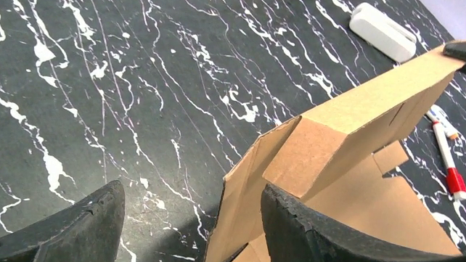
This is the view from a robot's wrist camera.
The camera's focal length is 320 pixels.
- If air were blown at the cardboard near (319, 156) from the photo's middle outward, which way would the cardboard near (319, 156) be pushed, right or left? Answer in JSON.
- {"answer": "right"}
- To keep the part of the cardboard near (319, 156) in view, which half of the photo should you cover, the left or right? Answer in JSON.
- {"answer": "left"}
